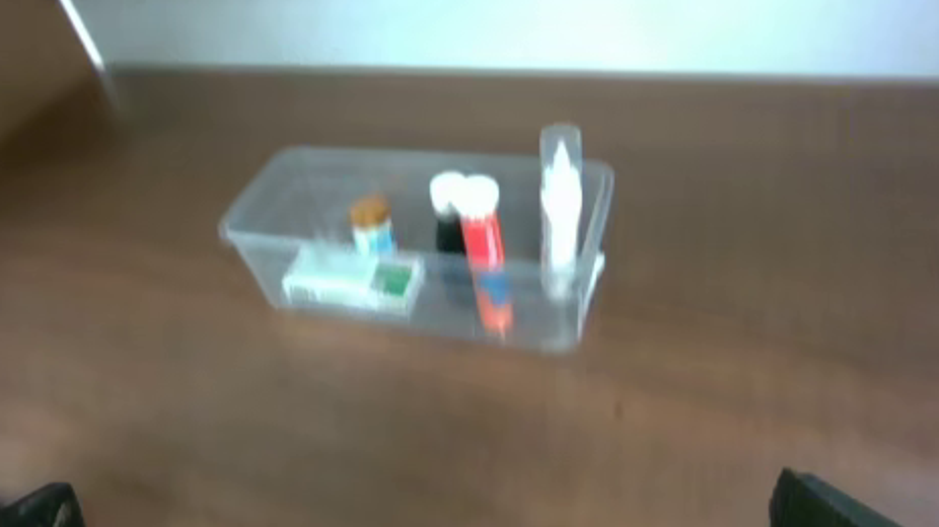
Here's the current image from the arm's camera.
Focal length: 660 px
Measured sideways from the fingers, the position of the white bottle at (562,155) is 5 in to the right.
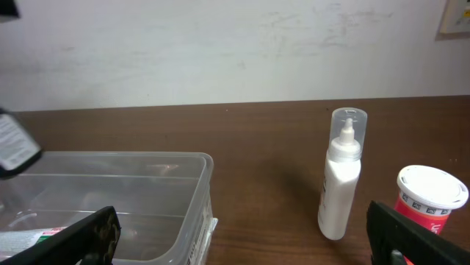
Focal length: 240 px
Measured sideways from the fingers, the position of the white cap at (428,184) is 6 in to the right.
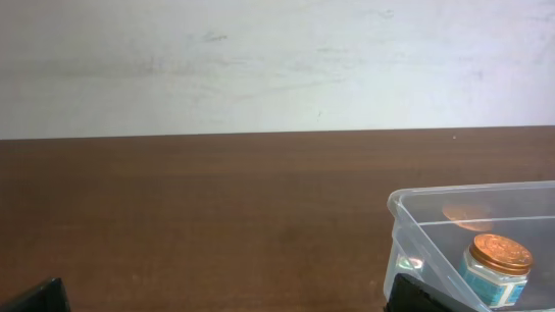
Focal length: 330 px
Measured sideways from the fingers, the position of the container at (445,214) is 7 in to the right.
